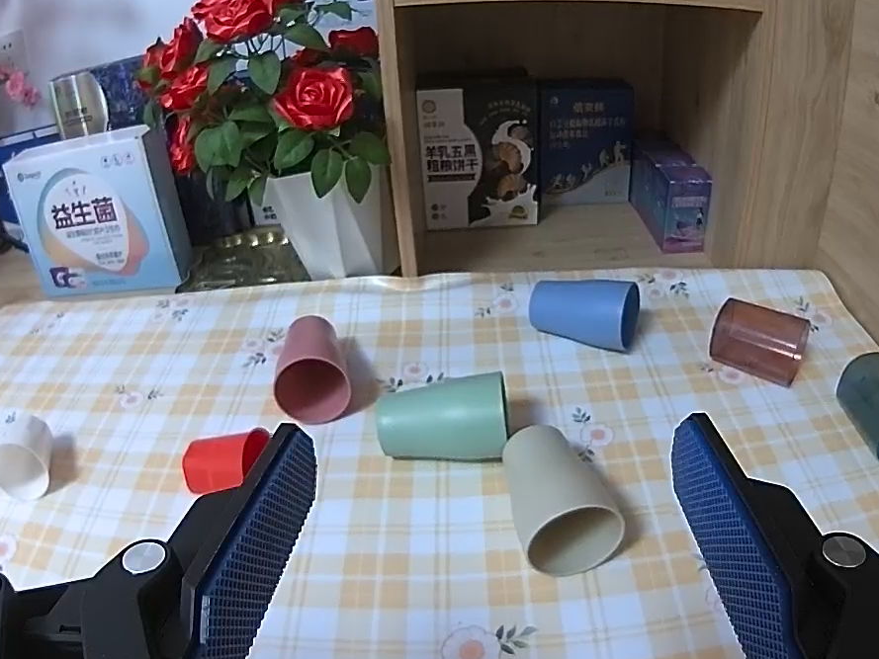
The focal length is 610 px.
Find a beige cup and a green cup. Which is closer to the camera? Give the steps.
Beige cup: at (550, 515), depth ≈ 37.5 cm
Green cup: at (451, 417), depth ≈ 47.6 cm
Comparison: 37.5 < 47.6
Answer: beige cup
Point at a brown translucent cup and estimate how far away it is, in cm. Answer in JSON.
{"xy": [758, 341], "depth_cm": 56.4}
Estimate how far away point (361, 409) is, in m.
0.565
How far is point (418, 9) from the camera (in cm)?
90.4
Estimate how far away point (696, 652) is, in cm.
33.7
